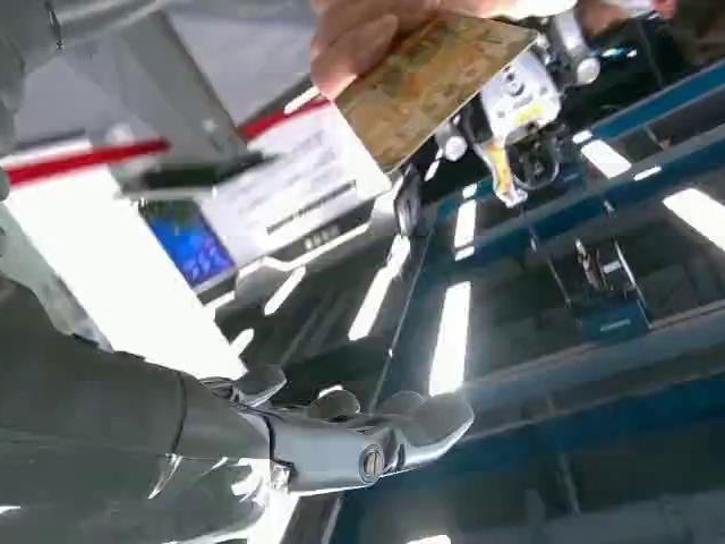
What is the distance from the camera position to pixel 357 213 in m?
7.918

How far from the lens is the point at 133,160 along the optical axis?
4.303ft

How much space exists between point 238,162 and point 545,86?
1.296m

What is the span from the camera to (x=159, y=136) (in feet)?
4.514

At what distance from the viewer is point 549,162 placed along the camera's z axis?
2188 millimetres

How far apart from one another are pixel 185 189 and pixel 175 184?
0.054m

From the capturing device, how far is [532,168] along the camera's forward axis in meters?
2.187

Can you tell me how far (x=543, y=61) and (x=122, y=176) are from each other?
5.412 feet

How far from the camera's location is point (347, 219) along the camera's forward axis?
7938 millimetres

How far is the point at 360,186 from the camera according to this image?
779.8 cm

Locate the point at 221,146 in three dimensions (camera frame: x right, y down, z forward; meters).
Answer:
(-0.410, -0.363, 1.402)

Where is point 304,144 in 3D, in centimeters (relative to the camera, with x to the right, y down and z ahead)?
(-90.6, -195.4, 749.4)

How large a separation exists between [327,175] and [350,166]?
382 millimetres

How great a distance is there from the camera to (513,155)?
7.119 ft
